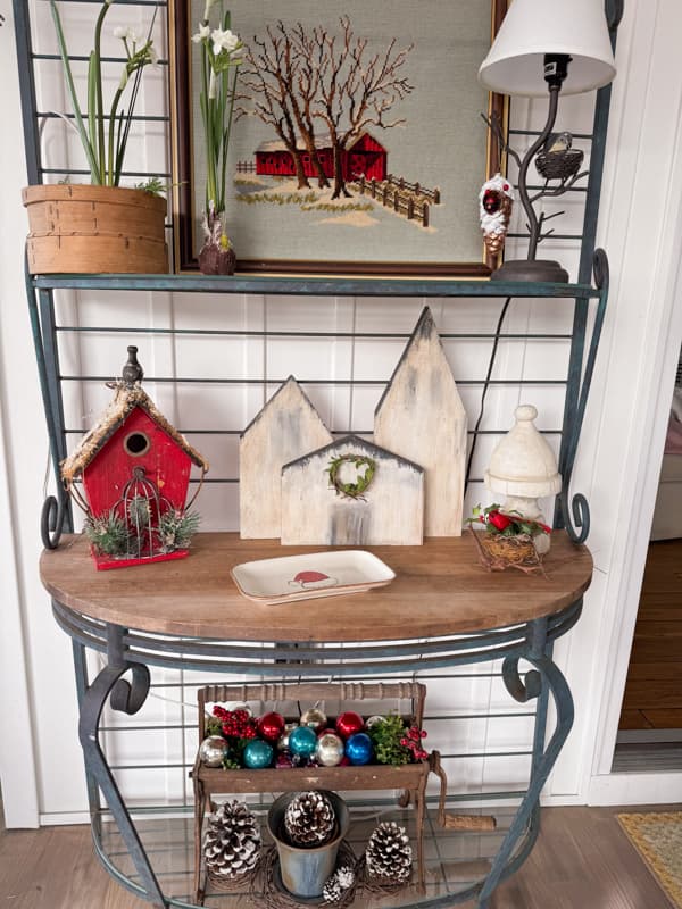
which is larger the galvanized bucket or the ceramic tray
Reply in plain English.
In reality, between the galvanized bucket and the ceramic tray, the bigger object is the ceramic tray.
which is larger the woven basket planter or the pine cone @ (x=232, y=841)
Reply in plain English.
In reality, between the woven basket planter and the pine cone @ (x=232, y=841), the bigger object is the woven basket planter.
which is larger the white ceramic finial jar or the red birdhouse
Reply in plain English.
In reality, between the white ceramic finial jar and the red birdhouse, the bigger object is the red birdhouse.
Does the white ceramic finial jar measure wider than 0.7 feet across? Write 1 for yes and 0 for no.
0
